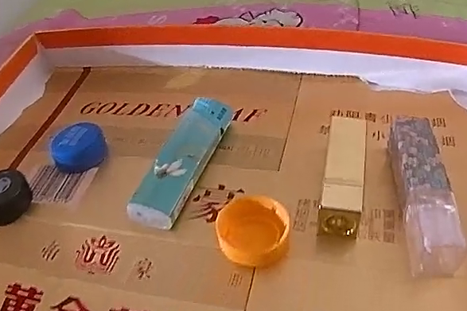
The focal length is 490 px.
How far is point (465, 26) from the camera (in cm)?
32.7
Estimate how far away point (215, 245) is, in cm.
21.0
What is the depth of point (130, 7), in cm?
38.6
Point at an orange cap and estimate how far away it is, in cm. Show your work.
Location: (252, 231)
Edge pixels: (215, 229), (290, 234)
Apparent size = √((290 - 215)² + (234 - 229)²) = 75 px
Physical size ≈ 3.1 cm
Depth = focal length × physical size / apparent size = 490 × 3.1 / 75 = 20.3 cm
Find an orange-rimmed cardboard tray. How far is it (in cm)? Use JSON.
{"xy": [254, 40], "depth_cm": 28.0}
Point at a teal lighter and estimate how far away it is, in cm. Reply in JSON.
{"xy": [180, 173], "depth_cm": 22.4}
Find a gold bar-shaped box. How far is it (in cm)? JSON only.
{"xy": [344, 181], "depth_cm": 20.5}
